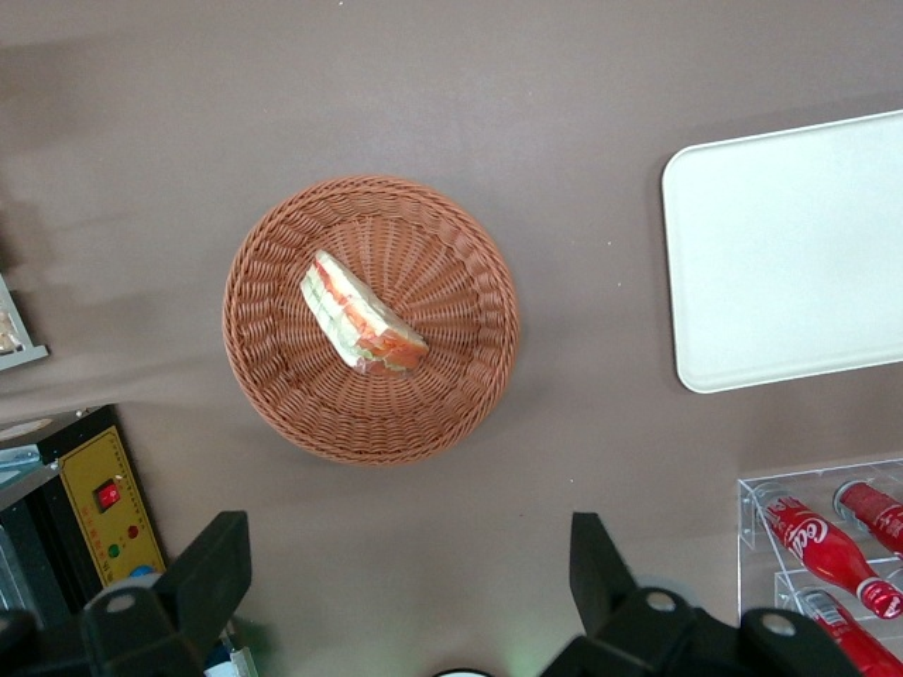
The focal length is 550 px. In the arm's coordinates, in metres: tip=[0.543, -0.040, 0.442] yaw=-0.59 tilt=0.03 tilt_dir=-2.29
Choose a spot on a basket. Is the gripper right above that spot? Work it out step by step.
Basket: at (428, 260)
Where the gripper would land: (442, 317)
Error right in the image ≈ -0.013 m
Error up in the image ≈ 0.061 m
Image right, in the arm's axes = (cos(yaw), sin(yaw)) = (cos(-0.59), sin(-0.59)) = (0.831, -0.556)
Image up, in the arm's axes = (-sin(yaw), cos(yaw)) = (0.556, 0.831)
Move = error right × image right + error up × image up = -0.013 × (0.831, -0.556) + 0.061 × (0.556, 0.831) = (0.023, 0.058) m
Goal = tip + move = (0.543, -0.040) + (0.023, 0.058) = (0.566, 0.018) m
Length of the move = √(0.023² + 0.058²) = 0.062 m
Lined up (within 0.02 m)? 0.062 ≥ 0.02, so no
